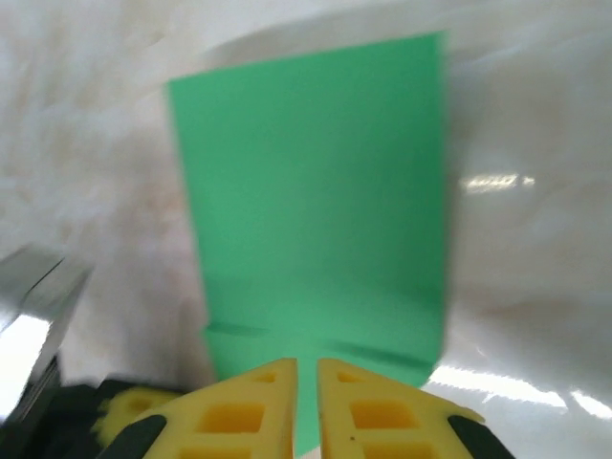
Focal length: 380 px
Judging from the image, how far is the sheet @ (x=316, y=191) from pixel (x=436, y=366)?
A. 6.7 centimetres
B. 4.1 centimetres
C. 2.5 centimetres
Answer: A
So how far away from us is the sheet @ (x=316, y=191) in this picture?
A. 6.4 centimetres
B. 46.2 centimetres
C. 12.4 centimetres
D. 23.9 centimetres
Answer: C
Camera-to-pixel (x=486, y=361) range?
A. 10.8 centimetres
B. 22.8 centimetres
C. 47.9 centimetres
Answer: A
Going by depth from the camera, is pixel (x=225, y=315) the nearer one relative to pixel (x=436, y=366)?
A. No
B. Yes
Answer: A
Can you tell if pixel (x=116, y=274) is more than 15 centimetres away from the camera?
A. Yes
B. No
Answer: A
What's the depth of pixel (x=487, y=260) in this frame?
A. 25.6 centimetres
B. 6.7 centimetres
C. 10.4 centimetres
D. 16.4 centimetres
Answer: C
